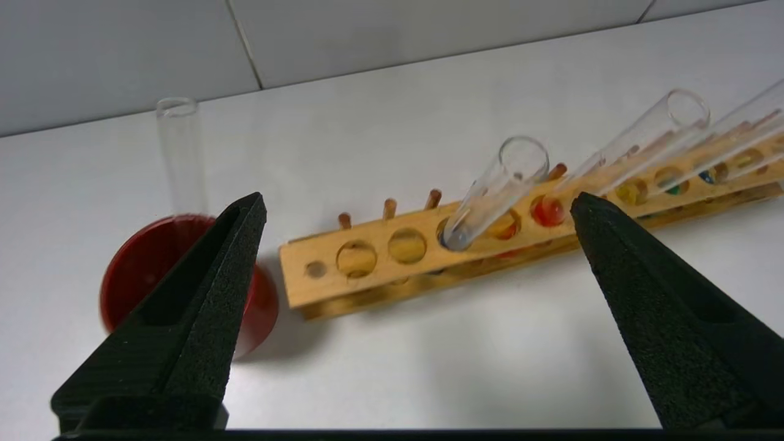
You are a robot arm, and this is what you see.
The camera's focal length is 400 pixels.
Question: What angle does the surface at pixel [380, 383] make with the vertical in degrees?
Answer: 90 deg.

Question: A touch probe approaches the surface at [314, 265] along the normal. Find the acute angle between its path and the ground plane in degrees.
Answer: 86 deg.

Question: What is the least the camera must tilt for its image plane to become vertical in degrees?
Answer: 69 deg.

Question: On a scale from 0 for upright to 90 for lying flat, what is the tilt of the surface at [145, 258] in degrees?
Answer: 8 deg.

